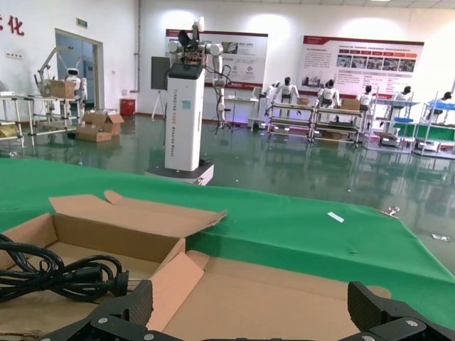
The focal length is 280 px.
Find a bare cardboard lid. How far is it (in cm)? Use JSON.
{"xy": [168, 224], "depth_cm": 53.2}
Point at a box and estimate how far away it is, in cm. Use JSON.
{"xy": [350, 104], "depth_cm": 577.6}
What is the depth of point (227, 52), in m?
6.223
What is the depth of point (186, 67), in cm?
248.6
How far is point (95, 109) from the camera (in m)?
6.130
